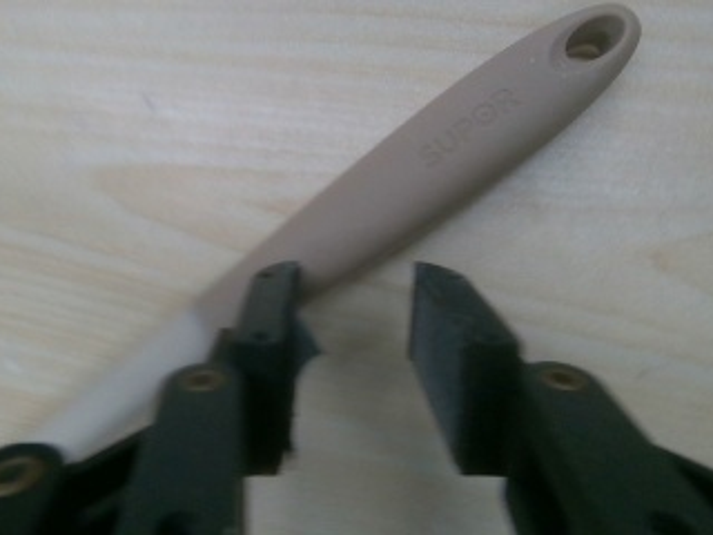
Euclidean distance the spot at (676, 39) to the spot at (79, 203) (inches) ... 6.3
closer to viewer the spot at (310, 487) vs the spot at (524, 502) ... spot at (524, 502)
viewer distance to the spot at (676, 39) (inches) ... 4.7
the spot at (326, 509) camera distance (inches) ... 5.2
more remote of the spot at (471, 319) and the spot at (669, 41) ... spot at (669, 41)
